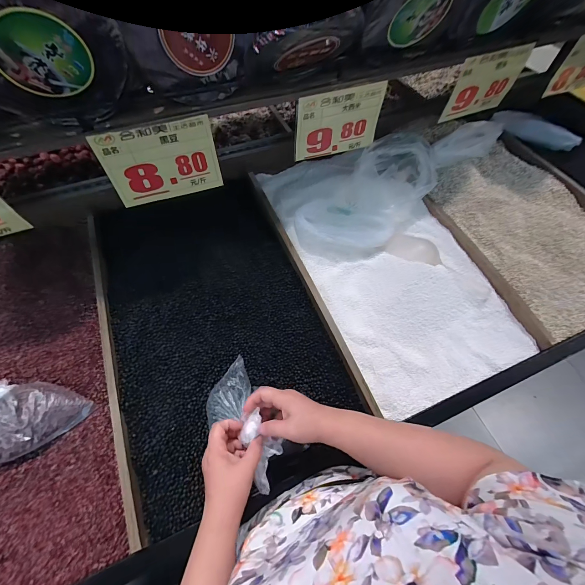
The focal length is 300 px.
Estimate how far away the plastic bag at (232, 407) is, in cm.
46.4
